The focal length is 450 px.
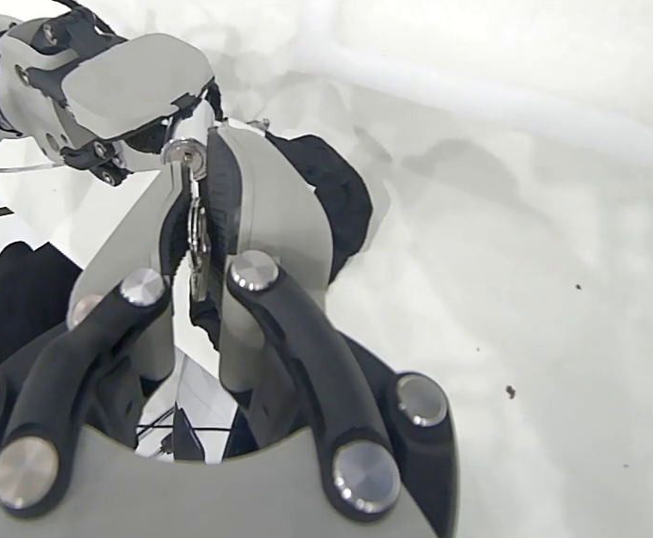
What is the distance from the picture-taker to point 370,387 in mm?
83

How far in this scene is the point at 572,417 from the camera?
0.273 metres

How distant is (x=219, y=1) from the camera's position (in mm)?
274

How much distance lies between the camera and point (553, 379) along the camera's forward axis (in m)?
0.270

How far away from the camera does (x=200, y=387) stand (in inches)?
29.71

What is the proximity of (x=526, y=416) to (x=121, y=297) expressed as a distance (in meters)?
0.257

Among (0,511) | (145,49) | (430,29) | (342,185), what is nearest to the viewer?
(0,511)

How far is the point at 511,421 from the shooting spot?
11.36 inches

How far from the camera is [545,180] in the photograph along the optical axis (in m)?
0.236

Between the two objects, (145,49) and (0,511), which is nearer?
(0,511)

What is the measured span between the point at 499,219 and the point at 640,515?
0.532 ft

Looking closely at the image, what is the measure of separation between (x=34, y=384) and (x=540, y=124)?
8.23 inches

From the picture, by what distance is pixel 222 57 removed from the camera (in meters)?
0.288

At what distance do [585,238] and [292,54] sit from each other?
0.184 m

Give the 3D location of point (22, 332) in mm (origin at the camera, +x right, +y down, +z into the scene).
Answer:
(-487, 116, 667)

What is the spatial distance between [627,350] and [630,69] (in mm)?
134

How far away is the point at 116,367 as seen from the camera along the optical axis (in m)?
0.075

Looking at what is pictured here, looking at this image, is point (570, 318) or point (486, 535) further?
point (486, 535)

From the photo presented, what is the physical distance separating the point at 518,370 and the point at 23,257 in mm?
780

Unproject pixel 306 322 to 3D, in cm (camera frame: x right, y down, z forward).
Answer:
(-0.4, 0.9, 8.2)

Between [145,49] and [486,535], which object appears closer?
[145,49]

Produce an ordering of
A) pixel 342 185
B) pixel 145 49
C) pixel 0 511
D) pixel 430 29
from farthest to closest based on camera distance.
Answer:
1. pixel 342 185
2. pixel 430 29
3. pixel 145 49
4. pixel 0 511

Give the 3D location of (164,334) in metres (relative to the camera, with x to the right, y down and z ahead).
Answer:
(-0.031, 0.013, 0.086)
